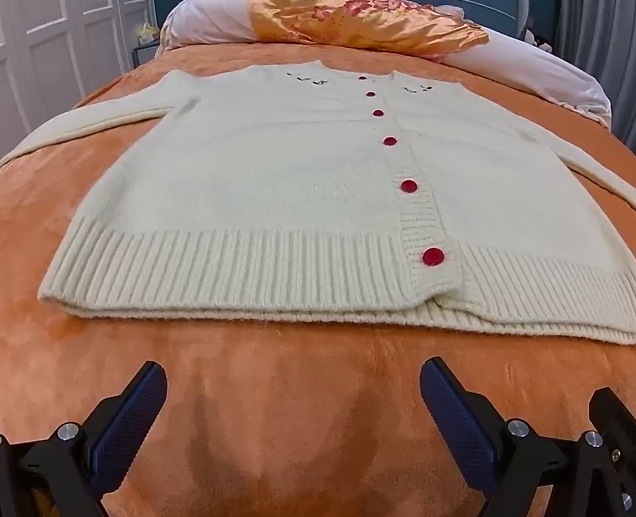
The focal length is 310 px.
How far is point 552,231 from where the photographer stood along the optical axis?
216 mm

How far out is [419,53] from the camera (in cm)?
77.5

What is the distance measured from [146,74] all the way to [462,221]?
0.711 m

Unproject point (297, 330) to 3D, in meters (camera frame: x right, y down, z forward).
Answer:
(-0.010, 0.035, 0.152)

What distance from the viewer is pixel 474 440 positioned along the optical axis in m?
0.066

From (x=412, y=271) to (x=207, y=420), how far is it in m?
0.126

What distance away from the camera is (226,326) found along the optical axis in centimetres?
15.0

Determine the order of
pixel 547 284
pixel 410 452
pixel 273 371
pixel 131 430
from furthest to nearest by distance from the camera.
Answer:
1. pixel 547 284
2. pixel 273 371
3. pixel 410 452
4. pixel 131 430

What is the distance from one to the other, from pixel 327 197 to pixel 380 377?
12.4 cm

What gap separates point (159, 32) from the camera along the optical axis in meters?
1.330

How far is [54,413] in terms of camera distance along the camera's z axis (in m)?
0.102

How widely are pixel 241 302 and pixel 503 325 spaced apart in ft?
0.471

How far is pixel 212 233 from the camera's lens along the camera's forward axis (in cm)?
18.3

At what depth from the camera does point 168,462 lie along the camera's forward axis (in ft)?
0.331

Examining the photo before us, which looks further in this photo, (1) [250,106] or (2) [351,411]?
(1) [250,106]

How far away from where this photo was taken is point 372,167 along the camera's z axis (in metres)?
0.244

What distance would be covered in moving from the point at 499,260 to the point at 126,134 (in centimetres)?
41.0

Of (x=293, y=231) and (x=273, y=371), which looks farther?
(x=293, y=231)

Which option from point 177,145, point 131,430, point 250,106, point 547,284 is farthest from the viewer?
point 250,106

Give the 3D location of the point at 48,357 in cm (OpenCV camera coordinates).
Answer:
(-15.1, 5.3, 12.2)

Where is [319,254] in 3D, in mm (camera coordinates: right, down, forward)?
(1, -2, 175)

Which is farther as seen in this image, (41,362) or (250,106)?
(250,106)

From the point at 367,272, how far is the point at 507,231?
127 millimetres
